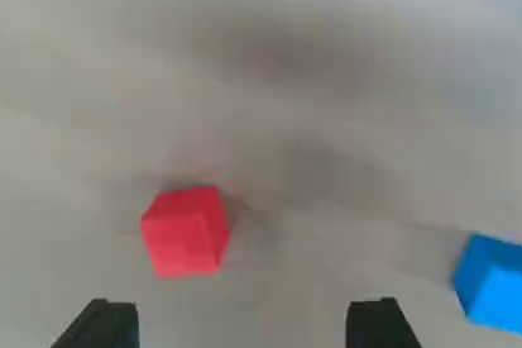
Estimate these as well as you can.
[request] If the blue magnetic block at pixel <504, 285> is nudged a bit to the left in the camera view, does the horizontal gap between it and the red magnetic block at pixel <186, 228> shrink?
[reply] Yes.
[request] To pass between the blue magnetic block at pixel <504, 285> and the red magnetic block at pixel <186, 228> without going around either, which side of the red magnetic block at pixel <186, 228> should the fingers skim past, left or right?
[reply] Right.
[request] When handing tools across in bottom-to-top image order, which of the blue magnetic block at pixel <504, 285> or the red magnetic block at pixel <186, 228> passes over first?
[reply] The blue magnetic block.
